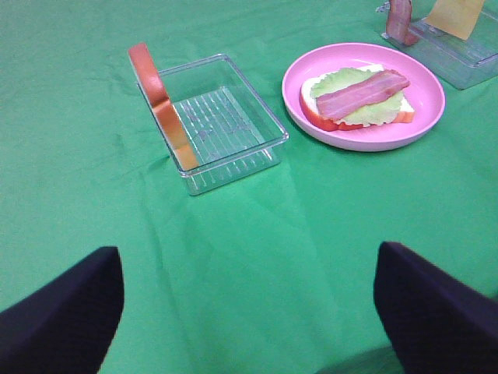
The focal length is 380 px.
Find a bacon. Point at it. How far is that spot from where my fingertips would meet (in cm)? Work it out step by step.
Where the fingertips would meet: at (247, 271), depth ≈ 12.1 cm
Bacon: at (334, 105), depth ≈ 49.5 cm
Ahead = object depth - fingertip depth = 49.5 - 12.1 = 37.4 cm
Right of the fingertips ≈ 11.3 cm
Down from the fingertips ≈ -11.5 cm
Distance = √(ahead² + right² + down²) = √(37.4² + 11.3² + (-11.5)²) = 40.7 cm
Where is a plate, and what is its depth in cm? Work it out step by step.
Position in the image: (424, 93)
Edges: (283, 97), (444, 97)
Apparent size = 444 - 283 = 161 px
Actual size ≈ 20.7 cm
Distance = focal length · actual size / apparent size = 380 · 20.7 / 161 = 48.9 cm
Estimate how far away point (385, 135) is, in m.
0.494
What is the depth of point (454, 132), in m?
0.500
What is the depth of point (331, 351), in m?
0.334
